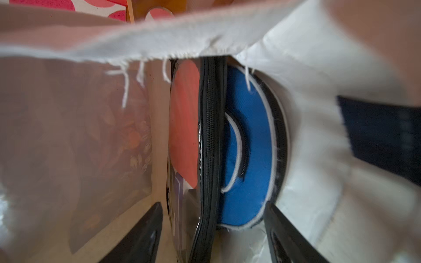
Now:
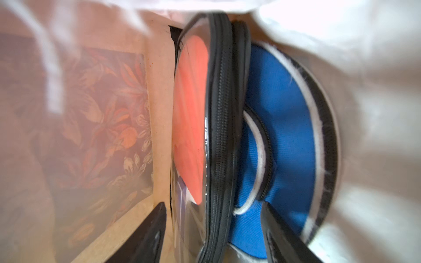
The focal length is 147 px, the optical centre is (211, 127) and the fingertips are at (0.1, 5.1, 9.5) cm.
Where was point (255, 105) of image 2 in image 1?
[233, 109]
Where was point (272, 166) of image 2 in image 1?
[247, 151]
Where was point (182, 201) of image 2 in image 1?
[180, 190]
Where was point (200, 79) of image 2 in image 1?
[192, 91]
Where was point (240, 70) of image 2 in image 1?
[221, 84]
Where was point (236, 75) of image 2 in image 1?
[219, 87]
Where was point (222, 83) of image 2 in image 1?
[209, 92]
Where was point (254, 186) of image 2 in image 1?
[235, 165]
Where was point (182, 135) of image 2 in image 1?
[178, 136]
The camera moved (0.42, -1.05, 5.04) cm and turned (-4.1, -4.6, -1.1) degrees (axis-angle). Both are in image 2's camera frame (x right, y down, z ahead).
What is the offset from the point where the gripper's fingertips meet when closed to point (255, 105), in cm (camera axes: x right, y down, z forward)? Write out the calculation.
Match in image 1: (233, 109)
Lens distortion: small
Corrected for the turn = (233, 109) rotated by (4.1, 4.6, 1.1) degrees = (246, 98)
Parallax in x = 246 - 255 = -9 px, too small to triangulate
Estimated depth: about 10.6 cm
Right of the camera: about 3.2 cm
Down from the camera: about -1.4 cm
Offset = (right, down, depth) - fingertips = (3.2, -1.4, 10.6) - (0.1, 5.1, 9.5) = (3.1, -6.5, 1.1) cm
Is that point where the fingertips would close? no
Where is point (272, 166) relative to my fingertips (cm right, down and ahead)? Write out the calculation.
Match in image 1: (247, 151)
Lens distortion: small
Corrected for the turn = (247, 151) rotated by (4.1, 4.6, 1.1) degrees = (259, 142)
Parallax in y = 142 - 166 = -24 px
Pixels from centre = 142 - 127 = 15 px
Depth = (focal length * move down - pixels from centre * move ahead) / parallax = (147 * (-1.05) - 15 * 5.04) / (-24) = (-154.35 - 75.6) / (-24) = -229.95 / (-24) = 9.6 cm
Right of the camera: about 3.9 cm
Down from the camera: about 2.4 cm
Offset = (right, down, depth) - fingertips = (3.9, 2.4, 9.6) - (0.1, 5.1, 9.5) = (3.8, -2.7, 0.1) cm
Is that point where the fingertips would close? no
